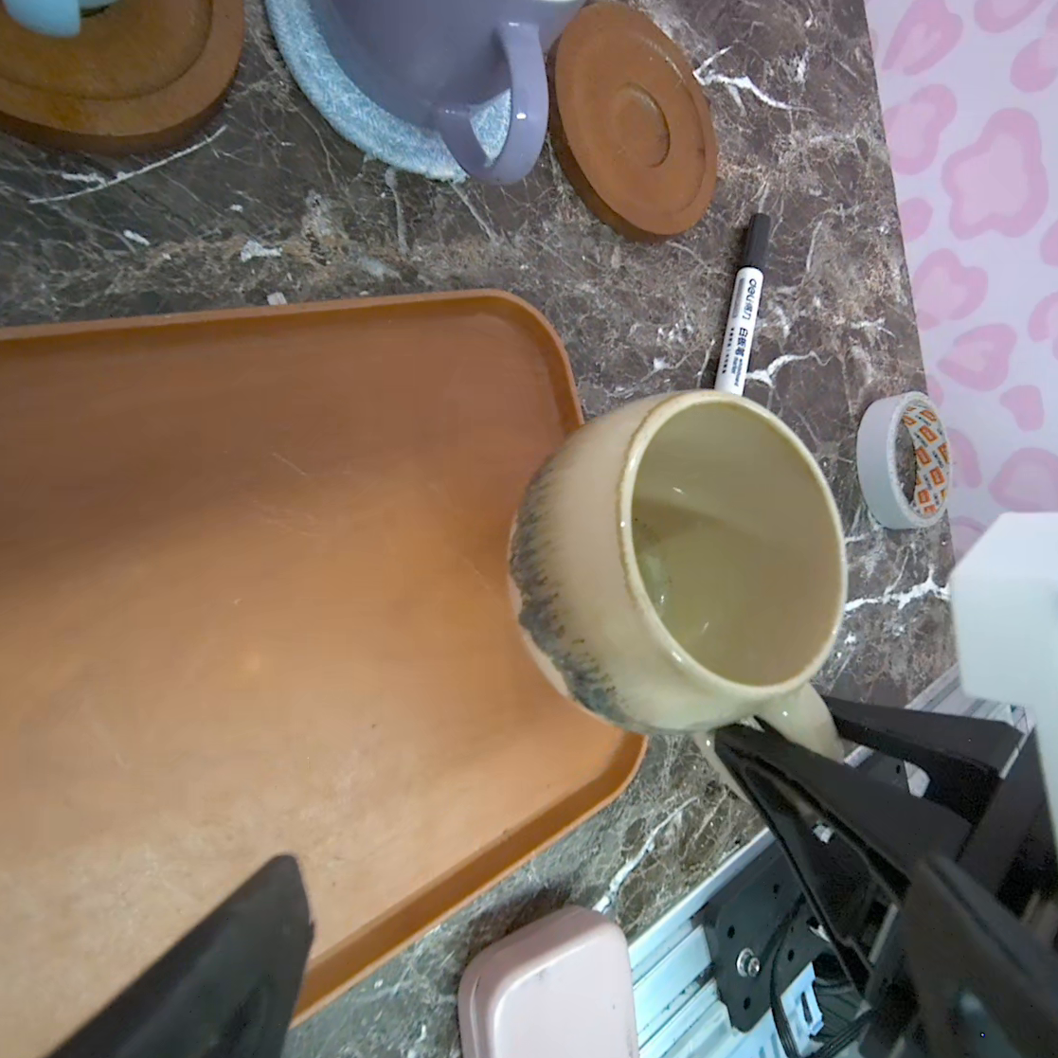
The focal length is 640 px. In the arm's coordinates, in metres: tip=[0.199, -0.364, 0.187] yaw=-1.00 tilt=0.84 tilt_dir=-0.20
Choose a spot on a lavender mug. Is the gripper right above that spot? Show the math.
Lavender mug: pixel (439, 35)
Spot straight below the gripper: (310, 718)
Error right in the image ≈ 0.015 m
Error up in the image ≈ 0.215 m
Image right, in the arm's axes = (cos(yaw), sin(yaw)) = (cos(-1.00), sin(-1.00)) = (0.540, -0.841)
Image up, in the arm's axes = (-sin(yaw), cos(yaw)) = (0.841, 0.540)
Move = error right * image right + error up * image up = 0.015 * (0.540, -0.841) + 0.215 * (0.841, 0.540) = (0.189, 0.103) m
Target = tip + move = (0.199, -0.364) + (0.189, 0.103) = (0.388, -0.261) m
Length of the move = sqrt(0.189^2 + 0.103^2) = 0.215 m
Lined up (within 0.02 m)? 0.215 >= 0.02, so no
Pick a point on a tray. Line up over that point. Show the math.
Tray: pixel (116, 635)
Spot straight below the gripper: (310, 718)
Error right in the image ≈ -0.058 m
Error up in the image ≈ 0.030 m
Image right, in the arm's axes = (cos(yaw), sin(yaw)) = (cos(-1.00), sin(-1.00)) = (0.540, -0.841)
Image up, in the arm's axes = (-sin(yaw), cos(yaw)) = (0.841, 0.540)
Move = error right * image right + error up * image up = -0.058 * (0.540, -0.841) + 0.030 * (0.841, 0.540) = (-0.006, 0.065) m
Target = tip + move = (0.199, -0.364) + (-0.006, 0.065) = (0.193, -0.299) m
Length of the move = sqrt((-0.006)^2 + 0.065^2) = 0.065 m
Lined up already (within 0.02 m)? 0.065 >= 0.02, so no
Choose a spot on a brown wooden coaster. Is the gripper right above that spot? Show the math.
Brown wooden coaster: pixel (116, 90)
Spot straight below the gripper: (310, 718)
Error right in the image ≈ -0.068 m
Error up in the image ≈ 0.191 m
Image right, in the arm's axes = (cos(yaw), sin(yaw)) = (cos(-1.00), sin(-1.00)) = (0.540, -0.841)
Image up, in the arm's axes = (-sin(yaw), cos(yaw)) = (0.841, 0.540)
Move = error right * image right + error up * image up = -0.068 * (0.540, -0.841) + 0.191 * (0.841, 0.540) = (0.124, 0.160) m
Target = tip + move = (0.199, -0.364) + (0.124, 0.160) = (0.323, -0.204) m
Length of the move = sqrt(0.124^2 + 0.160^2) = 0.202 m
Lined up (within 0.02 m)? 0.202 >= 0.02, so no
